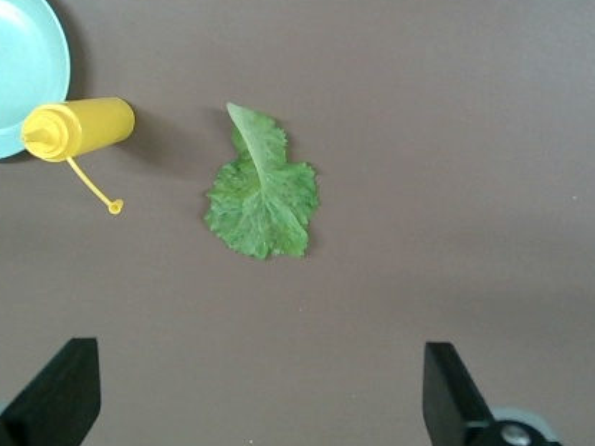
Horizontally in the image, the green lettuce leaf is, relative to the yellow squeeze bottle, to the right.
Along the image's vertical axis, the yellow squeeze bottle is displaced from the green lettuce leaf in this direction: up.
